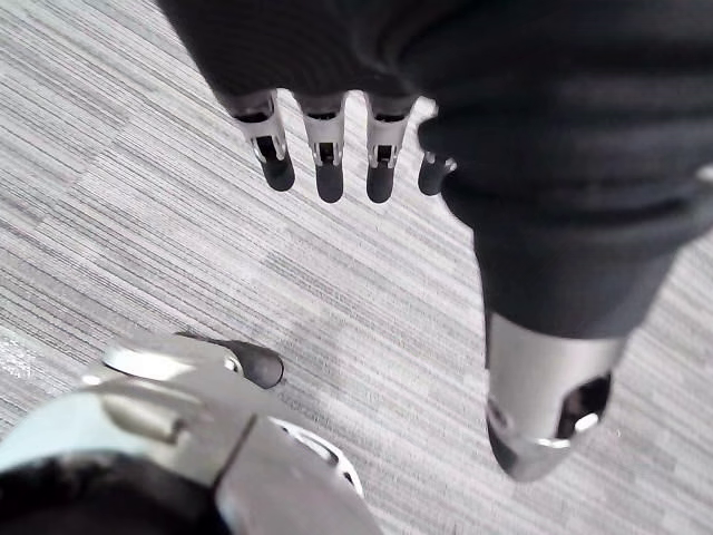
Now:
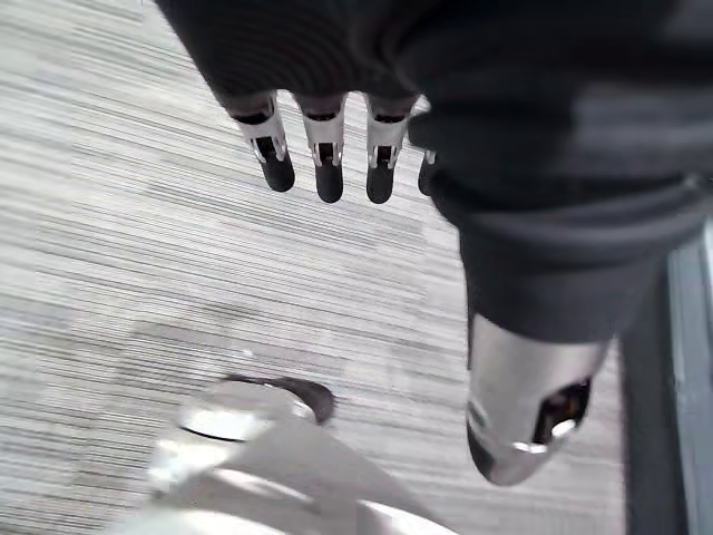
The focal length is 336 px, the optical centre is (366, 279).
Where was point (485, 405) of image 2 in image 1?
on the gripper
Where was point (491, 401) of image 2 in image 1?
on the gripper
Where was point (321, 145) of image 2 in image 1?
on the gripper
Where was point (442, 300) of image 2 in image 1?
hidden
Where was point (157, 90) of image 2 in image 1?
hidden
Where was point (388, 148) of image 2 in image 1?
on the gripper
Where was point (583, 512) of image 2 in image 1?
out of view
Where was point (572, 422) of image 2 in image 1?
on the gripper
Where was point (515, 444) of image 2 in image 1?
on the gripper
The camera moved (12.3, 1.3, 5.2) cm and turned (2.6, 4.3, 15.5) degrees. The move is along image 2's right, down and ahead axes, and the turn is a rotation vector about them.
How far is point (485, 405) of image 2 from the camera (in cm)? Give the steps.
In image 1: it moves with the camera, so can't triangulate
Estimated depth ≈ 8.6 cm
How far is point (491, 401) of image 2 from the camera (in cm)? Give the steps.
In image 1: it moves with the camera, so can't triangulate
Estimated depth ≈ 8.3 cm
